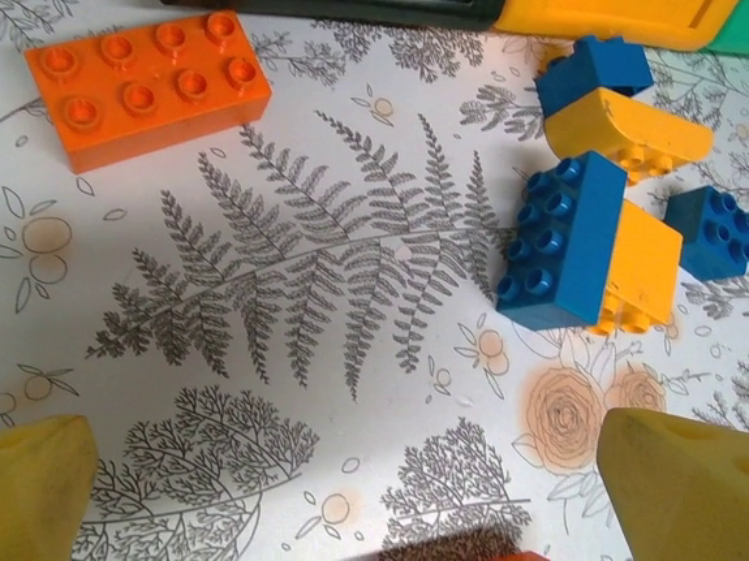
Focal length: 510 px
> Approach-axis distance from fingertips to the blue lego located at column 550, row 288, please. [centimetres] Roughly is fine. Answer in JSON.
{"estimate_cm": 8}
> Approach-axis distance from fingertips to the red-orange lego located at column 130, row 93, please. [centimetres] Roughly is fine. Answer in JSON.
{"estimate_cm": 8}
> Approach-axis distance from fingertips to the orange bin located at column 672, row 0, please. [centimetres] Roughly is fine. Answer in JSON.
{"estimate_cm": 17}
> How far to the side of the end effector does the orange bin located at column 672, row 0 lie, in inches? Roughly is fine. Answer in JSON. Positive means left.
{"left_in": -5}
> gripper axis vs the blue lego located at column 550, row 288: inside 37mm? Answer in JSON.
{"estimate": false}
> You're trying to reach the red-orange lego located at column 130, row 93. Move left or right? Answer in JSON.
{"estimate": "left"}
